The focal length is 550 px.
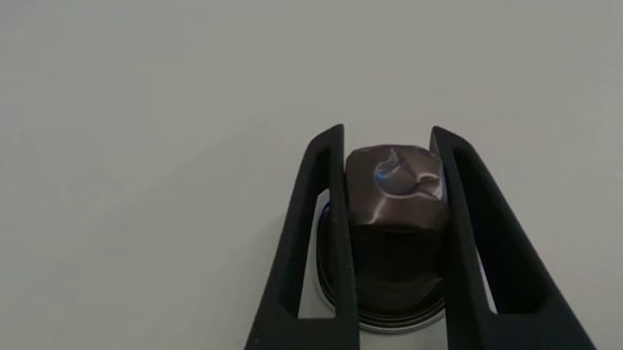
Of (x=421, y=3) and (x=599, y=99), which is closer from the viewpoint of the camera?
(x=599, y=99)

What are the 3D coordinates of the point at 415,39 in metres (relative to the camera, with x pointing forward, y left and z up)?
(0.172, -0.034, 0.044)

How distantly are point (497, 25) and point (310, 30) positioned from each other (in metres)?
0.061

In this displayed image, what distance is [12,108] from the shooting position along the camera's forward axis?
6.50 inches

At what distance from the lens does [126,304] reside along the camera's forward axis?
13.0 cm

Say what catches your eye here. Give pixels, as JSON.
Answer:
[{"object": "coffee capsule", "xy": [394, 214]}]

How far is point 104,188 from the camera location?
148 millimetres

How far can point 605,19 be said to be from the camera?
0.172m

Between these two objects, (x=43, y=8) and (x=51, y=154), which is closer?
(x=51, y=154)

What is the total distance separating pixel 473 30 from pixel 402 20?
0.077 feet

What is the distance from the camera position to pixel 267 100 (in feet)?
0.534

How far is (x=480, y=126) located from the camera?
0.150 metres

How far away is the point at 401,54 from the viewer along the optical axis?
0.555 ft

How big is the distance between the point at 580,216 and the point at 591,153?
0.022 m

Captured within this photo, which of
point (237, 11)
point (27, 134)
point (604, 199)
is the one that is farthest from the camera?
point (237, 11)

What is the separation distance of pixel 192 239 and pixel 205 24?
0.263 feet

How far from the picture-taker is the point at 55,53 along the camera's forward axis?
0.583 ft

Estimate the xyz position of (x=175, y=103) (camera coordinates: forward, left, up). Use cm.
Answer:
(16.4, 4.0, 2.1)
